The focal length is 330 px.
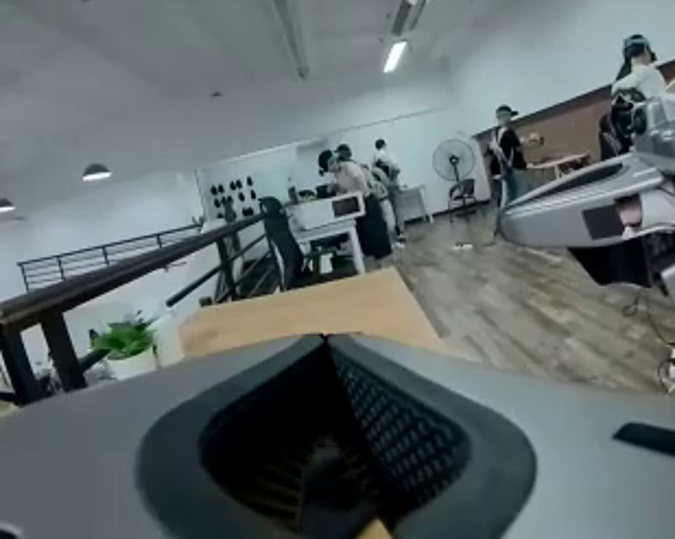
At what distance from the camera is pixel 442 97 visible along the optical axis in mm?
5524

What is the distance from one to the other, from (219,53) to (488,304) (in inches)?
196.79

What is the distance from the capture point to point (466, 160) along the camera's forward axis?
5.60 metres

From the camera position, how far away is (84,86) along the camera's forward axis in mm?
3868

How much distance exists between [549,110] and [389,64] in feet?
8.86

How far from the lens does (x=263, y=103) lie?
5.43 metres

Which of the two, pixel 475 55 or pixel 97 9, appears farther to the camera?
pixel 475 55

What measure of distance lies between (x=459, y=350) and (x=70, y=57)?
5531 mm

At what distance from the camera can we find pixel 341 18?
3872mm

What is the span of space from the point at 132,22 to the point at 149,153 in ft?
9.59

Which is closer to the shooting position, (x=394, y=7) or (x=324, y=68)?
(x=394, y=7)

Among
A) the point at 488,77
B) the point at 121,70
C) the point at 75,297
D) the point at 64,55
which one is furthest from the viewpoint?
the point at 488,77

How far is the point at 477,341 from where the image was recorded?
2.10 meters

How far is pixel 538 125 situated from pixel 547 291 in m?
2.93

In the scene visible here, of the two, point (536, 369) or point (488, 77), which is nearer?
point (536, 369)

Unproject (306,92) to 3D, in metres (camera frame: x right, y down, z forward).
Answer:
(-0.576, -3.228, 5.434)

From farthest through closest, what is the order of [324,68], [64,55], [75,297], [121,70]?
[324,68]
[121,70]
[64,55]
[75,297]

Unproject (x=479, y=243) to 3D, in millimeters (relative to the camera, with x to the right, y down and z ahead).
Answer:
(1870, -285, 4199)

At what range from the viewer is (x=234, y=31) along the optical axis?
3665 millimetres

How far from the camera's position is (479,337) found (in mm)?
2147

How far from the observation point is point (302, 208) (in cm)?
324.5

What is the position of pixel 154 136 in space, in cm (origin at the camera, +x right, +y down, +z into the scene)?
(-353.0, -236.1, 539.0)

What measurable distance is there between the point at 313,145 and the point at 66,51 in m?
4.19
